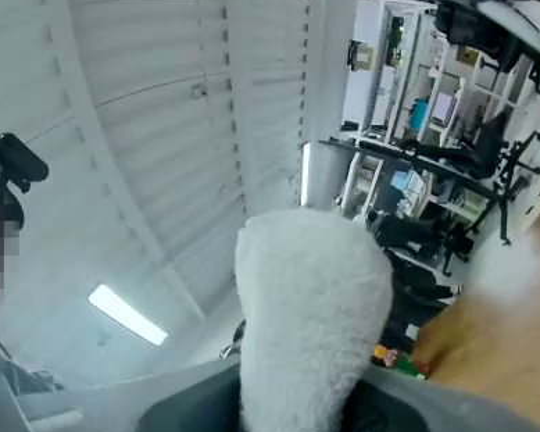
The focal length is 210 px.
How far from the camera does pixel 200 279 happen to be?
3.019m

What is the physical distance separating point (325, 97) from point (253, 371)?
416.3 cm

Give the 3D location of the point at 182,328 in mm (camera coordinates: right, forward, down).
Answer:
(-1418, 2903, 1720)

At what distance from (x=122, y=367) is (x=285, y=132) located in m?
4.227

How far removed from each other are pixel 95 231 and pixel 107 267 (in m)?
0.403

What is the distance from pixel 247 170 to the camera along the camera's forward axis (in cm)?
284.0

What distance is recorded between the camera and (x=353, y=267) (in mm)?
66

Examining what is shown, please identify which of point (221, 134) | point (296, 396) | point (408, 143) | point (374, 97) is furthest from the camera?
point (374, 97)

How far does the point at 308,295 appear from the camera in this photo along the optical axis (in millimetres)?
65

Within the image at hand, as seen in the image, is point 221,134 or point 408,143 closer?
point 408,143

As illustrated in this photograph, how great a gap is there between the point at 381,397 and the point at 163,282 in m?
2.815

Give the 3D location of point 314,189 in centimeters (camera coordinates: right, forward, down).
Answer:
(97.5, 461.9, -59.8)

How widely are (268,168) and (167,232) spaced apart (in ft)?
6.173

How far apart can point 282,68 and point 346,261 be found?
3.360 meters

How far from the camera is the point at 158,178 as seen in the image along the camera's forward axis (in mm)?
1974

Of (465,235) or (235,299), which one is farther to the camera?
(235,299)

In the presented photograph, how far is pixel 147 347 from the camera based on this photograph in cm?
239.3

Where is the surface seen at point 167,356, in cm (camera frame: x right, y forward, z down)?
(-159.4, 256.5, 202.5)

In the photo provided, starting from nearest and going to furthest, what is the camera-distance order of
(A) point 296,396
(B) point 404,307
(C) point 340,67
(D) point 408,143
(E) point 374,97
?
(A) point 296,396 < (B) point 404,307 < (D) point 408,143 < (E) point 374,97 < (C) point 340,67

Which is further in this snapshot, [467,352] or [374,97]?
[374,97]

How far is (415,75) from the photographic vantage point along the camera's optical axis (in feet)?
10.222

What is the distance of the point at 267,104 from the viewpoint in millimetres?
2800

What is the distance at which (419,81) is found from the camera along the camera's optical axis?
10.265ft
